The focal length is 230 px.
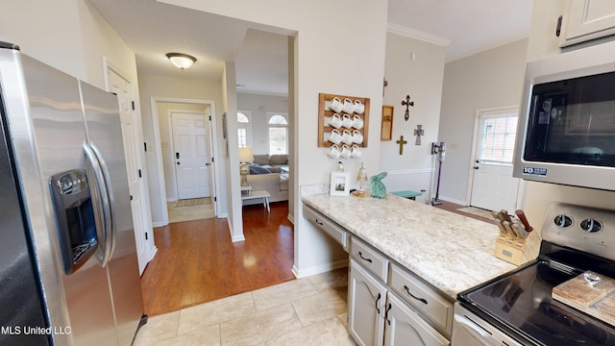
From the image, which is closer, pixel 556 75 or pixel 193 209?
pixel 556 75

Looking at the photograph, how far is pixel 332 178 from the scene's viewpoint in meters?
2.27

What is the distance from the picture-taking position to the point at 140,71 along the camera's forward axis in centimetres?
338

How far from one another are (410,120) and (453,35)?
4.95 feet

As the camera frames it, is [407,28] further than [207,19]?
Yes

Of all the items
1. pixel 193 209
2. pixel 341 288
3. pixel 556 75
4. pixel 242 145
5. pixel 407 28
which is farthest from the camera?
pixel 242 145

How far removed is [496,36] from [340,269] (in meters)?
4.54

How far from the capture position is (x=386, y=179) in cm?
416

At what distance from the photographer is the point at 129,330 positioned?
152 cm

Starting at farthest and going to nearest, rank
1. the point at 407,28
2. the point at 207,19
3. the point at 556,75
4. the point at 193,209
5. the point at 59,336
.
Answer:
the point at 193,209 → the point at 407,28 → the point at 207,19 → the point at 59,336 → the point at 556,75

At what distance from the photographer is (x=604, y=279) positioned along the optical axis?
78 centimetres

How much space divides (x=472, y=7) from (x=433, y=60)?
1.07 metres

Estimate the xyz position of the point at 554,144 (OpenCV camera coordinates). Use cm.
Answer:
(77, -9, 72)

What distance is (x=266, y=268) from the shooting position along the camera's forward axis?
257cm

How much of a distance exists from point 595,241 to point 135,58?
3.99 meters

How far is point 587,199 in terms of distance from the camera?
874mm

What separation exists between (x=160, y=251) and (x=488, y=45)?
248 inches

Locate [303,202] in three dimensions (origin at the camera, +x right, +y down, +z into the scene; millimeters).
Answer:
(-42, 282, 2240)

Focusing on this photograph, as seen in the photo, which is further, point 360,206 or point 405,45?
point 405,45

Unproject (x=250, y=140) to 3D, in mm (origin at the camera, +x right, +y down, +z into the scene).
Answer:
(-1792, -1009, 7285)

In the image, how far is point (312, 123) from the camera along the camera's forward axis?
2193 millimetres

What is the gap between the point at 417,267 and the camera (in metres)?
1.00

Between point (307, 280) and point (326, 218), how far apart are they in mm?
860
